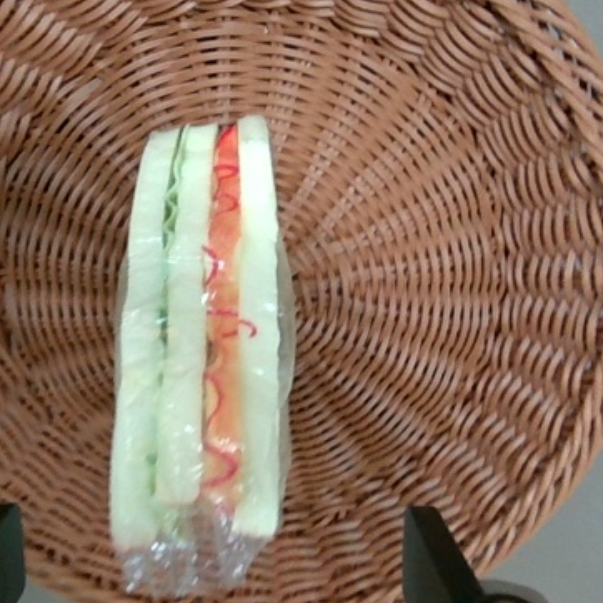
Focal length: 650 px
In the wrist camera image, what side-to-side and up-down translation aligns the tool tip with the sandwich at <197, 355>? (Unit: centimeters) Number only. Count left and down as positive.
(0.8, -3.3)
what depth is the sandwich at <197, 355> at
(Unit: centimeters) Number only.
19.4
